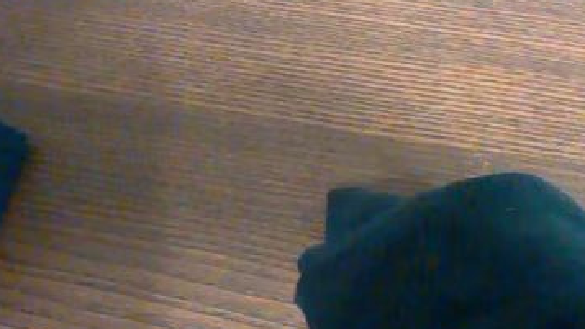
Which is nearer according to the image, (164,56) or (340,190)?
(340,190)

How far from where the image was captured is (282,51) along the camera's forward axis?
0.744ft

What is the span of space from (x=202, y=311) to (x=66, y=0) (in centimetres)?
15.6

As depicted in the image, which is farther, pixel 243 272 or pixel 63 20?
pixel 63 20

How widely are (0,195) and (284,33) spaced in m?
0.128

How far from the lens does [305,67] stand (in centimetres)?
22.2

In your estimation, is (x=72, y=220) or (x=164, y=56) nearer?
(x=72, y=220)

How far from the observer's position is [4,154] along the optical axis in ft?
0.701

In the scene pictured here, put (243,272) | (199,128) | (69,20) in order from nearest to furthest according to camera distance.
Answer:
1. (243,272)
2. (199,128)
3. (69,20)

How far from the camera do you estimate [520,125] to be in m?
0.199

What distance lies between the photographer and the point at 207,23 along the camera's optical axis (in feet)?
0.778

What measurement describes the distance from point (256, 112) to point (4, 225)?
0.351ft

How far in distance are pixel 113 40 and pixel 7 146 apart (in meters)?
0.063

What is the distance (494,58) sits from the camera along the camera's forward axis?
0.212 m

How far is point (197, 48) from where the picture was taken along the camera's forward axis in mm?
233

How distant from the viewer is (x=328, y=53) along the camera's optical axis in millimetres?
223

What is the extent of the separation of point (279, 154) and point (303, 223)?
0.030m

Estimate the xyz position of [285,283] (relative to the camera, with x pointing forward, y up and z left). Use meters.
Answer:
(0.190, -0.043, 0.002)

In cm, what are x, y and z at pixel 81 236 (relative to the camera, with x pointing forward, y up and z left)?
(20.8, -2.8, 8.0)

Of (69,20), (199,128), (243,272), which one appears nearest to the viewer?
(243,272)

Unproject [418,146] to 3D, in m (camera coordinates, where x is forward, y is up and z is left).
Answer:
(0.202, 0.007, -0.049)

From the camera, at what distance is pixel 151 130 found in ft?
0.726

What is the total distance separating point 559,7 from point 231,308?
179mm
